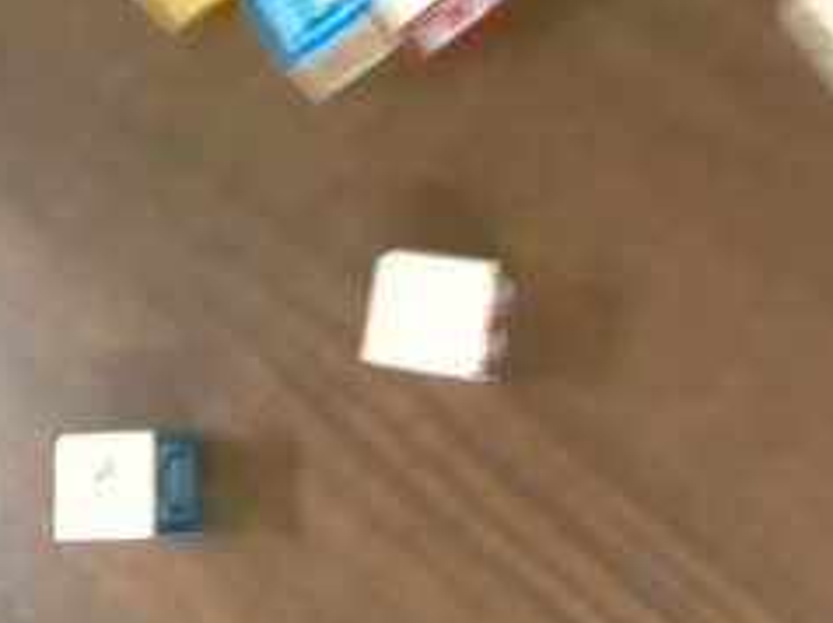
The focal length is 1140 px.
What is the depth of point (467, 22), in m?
0.346
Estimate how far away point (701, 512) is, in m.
0.308
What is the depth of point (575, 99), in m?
0.338
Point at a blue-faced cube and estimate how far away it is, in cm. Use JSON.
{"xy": [127, 474], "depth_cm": 32.4}
